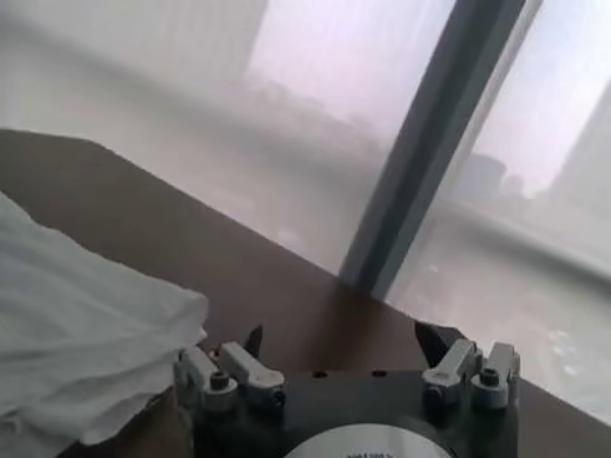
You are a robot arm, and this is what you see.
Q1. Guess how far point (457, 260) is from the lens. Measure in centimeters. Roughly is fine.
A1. It's 77 cm away.

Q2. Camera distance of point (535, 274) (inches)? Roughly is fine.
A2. It's 28 in away.

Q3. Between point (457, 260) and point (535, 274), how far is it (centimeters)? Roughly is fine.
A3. Best guess: 13 cm.

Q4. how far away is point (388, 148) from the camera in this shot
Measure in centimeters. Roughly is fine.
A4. Around 81 cm.

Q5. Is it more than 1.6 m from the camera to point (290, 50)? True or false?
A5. False

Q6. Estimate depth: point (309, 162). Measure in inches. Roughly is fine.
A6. I'd say 35 in.

